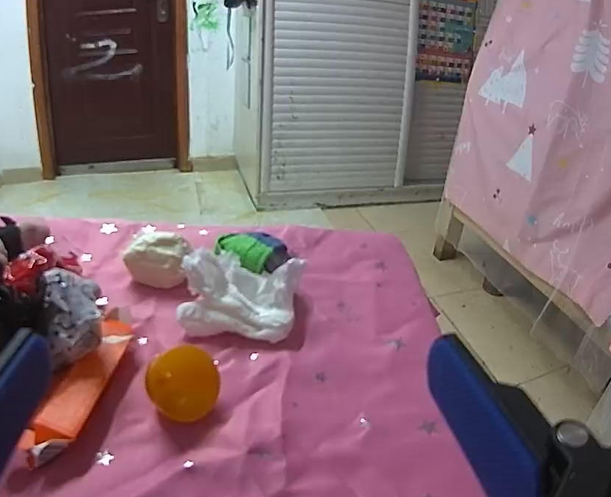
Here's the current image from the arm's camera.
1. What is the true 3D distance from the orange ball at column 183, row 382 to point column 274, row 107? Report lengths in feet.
about 6 feet
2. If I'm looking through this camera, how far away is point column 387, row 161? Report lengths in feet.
about 8 feet
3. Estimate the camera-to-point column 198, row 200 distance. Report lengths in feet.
about 7 feet
